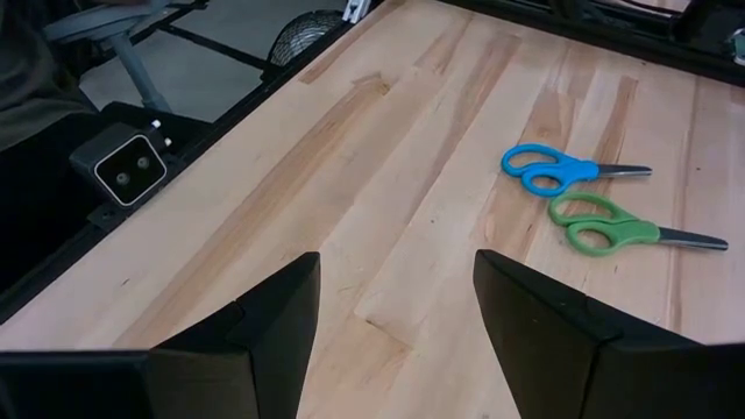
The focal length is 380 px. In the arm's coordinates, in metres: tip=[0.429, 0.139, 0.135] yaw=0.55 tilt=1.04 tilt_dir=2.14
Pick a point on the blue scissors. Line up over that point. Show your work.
Blue scissors: at (570, 170)
Spot straight below the gripper: (395, 393)
Offset right in the picture ≈ 0.150 m
Offset up in the picture ≈ 0.168 m
Picture right, in the arm's axes = (cos(yaw), sin(yaw)) = (cos(0.55), sin(0.55)) = (0.853, 0.523)
Picture up, in the arm's axes = (-sin(yaw), cos(yaw)) = (-0.523, 0.853)
Move = offset right × picture right + offset up × picture up = 0.150 × (0.853, 0.523) + 0.168 × (-0.523, 0.853) = (0.040, 0.222) m
Target = tip + move = (0.429, 0.139) + (0.040, 0.222) = (0.469, 0.361) m
Distance to move = √(0.040² + 0.222²) = 0.226 m
Already lined up (within 0.02 m)? 0.226 ≥ 0.02, so no
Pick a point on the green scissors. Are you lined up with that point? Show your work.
Green scissors: at (626, 231)
Spot straight below the gripper: (395, 393)
Offset right in the picture ≈ 0.175 m
Offset up in the picture ≈ 0.109 m
Picture right, in the arm's axes = (cos(yaw), sin(yaw)) = (cos(0.55), sin(0.55)) = (0.853, 0.523)
Picture up, in the arm's axes = (-sin(yaw), cos(yaw)) = (-0.523, 0.853)
Move = offset right × picture right + offset up × picture up = 0.175 × (0.853, 0.523) + 0.109 × (-0.523, 0.853) = (0.092, 0.185) m
Target = tip + move = (0.429, 0.139) + (0.092, 0.185) = (0.521, 0.324) m
Distance to move = √(0.092² + 0.185²) = 0.207 m
Lined up (within 0.02 m)? 0.207 ≥ 0.02, so no
